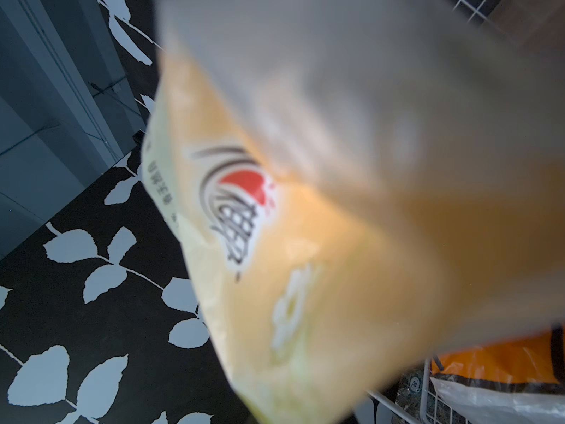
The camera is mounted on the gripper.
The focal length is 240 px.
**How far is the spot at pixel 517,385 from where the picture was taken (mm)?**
about 109 mm

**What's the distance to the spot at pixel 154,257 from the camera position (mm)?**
about 614 mm

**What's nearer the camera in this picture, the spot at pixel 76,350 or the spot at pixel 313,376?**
the spot at pixel 313,376

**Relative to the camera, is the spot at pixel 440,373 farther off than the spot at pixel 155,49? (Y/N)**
N

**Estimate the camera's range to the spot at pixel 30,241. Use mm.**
about 580 mm

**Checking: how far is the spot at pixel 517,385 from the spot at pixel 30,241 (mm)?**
about 834 mm

